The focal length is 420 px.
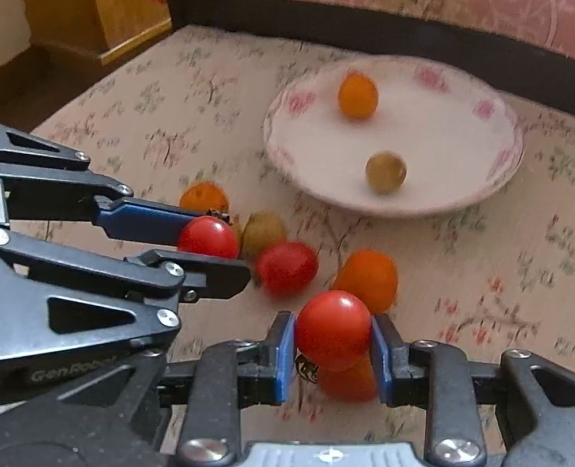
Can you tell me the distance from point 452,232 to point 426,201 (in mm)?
27

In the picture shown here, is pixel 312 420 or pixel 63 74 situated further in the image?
pixel 63 74

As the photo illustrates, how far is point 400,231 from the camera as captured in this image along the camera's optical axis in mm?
261

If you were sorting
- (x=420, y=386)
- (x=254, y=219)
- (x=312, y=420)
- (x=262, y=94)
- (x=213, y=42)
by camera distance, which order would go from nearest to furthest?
(x=420, y=386) < (x=312, y=420) < (x=254, y=219) < (x=262, y=94) < (x=213, y=42)

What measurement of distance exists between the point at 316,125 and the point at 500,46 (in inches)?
7.20

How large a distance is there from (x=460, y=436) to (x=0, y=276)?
4.21 inches

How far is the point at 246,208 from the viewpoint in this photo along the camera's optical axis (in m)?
0.29

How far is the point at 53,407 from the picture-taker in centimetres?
6.4

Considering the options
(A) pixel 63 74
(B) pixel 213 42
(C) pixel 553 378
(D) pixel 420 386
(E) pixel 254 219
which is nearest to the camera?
(C) pixel 553 378

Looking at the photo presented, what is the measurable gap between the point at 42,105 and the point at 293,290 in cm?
103.2

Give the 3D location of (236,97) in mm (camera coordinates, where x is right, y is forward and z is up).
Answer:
(-48, 380, 125)

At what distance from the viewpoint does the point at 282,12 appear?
0.43m

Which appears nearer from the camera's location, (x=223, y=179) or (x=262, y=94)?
(x=223, y=179)

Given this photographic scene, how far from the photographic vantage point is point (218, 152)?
331 mm

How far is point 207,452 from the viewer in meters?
0.06

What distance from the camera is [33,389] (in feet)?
0.28

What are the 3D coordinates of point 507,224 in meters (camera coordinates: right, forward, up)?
(0.141, 0.252, 0.005)

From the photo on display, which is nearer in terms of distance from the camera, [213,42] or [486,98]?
[486,98]

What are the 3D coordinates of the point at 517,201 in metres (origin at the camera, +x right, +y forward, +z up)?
(0.156, 0.263, 0.021)

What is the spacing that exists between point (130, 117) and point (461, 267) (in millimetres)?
316

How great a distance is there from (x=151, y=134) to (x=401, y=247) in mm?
236

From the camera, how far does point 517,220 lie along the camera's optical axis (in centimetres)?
25.3

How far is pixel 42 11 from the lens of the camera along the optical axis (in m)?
0.87
